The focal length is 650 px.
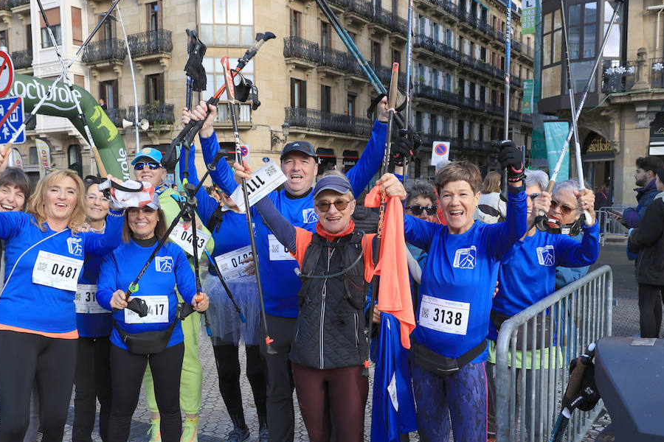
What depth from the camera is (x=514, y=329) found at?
3.13m

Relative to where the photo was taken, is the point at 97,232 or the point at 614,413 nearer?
the point at 614,413

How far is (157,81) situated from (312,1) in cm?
902

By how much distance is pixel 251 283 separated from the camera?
4956 mm

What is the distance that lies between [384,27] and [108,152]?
30.2 metres

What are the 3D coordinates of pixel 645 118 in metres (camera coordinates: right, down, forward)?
(12.34, -4.02, 27.11)

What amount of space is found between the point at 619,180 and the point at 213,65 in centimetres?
1861

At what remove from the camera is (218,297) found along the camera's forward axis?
5108mm

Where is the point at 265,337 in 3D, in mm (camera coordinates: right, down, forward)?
(-404, 713, 3932)

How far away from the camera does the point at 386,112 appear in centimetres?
386

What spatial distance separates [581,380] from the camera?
2603mm

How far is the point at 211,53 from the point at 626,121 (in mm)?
18949

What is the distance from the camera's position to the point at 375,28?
41234 millimetres

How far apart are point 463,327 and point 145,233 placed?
2.10 meters

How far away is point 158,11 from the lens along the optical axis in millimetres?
33494

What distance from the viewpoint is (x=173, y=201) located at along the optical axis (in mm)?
5168

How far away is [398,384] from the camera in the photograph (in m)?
3.63

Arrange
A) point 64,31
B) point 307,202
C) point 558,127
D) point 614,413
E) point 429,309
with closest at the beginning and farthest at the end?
1. point 614,413
2. point 429,309
3. point 307,202
4. point 558,127
5. point 64,31

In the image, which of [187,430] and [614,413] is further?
[187,430]

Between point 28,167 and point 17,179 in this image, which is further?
point 28,167

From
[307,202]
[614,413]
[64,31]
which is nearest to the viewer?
[614,413]

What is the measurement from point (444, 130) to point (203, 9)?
82.4ft

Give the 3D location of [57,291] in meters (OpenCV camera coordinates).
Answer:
(-1.62, 0.41, 3.72)
